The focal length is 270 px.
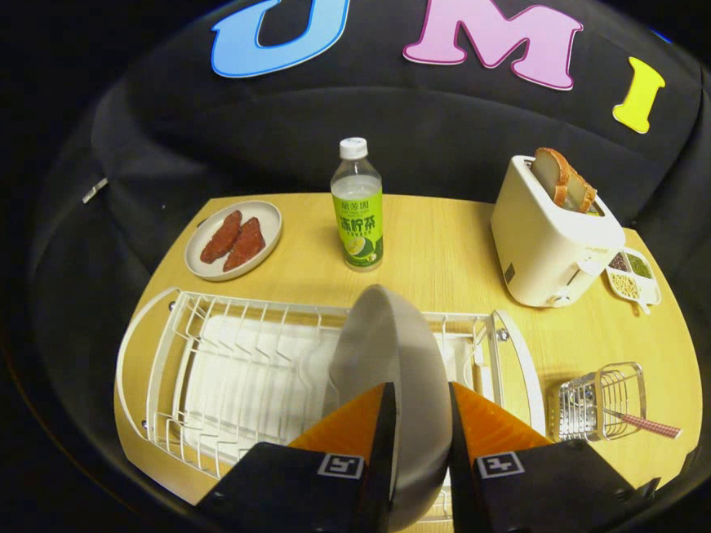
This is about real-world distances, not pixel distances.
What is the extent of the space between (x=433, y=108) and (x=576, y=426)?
629 millimetres

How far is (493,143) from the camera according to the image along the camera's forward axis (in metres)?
0.453

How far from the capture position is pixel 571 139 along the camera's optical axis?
0.391m

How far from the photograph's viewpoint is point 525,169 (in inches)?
11.80

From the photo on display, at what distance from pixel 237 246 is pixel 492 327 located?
41.8cm

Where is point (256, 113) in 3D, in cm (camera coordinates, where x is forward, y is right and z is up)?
(44.3, -23.2, 35.9)

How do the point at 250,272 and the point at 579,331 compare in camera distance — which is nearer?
the point at 579,331

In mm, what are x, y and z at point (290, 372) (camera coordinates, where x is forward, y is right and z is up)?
(296, -86, -143)

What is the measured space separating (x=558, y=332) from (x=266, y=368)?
1.318 ft

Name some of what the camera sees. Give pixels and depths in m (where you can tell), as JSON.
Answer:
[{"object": "basket", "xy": [602, 401], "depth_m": 0.137}, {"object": "plate", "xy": [389, 369]}, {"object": "rack", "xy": [237, 369], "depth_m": 0.306}]

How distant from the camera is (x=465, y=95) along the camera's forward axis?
37.6 centimetres

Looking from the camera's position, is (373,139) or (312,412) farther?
(373,139)

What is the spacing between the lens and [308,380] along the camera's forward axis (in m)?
0.286

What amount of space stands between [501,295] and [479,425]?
0.312 metres

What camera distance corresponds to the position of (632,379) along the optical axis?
0.195 meters

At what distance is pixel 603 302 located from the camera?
30.0cm

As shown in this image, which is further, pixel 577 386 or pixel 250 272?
pixel 250 272

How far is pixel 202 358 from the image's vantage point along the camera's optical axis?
0.320 metres
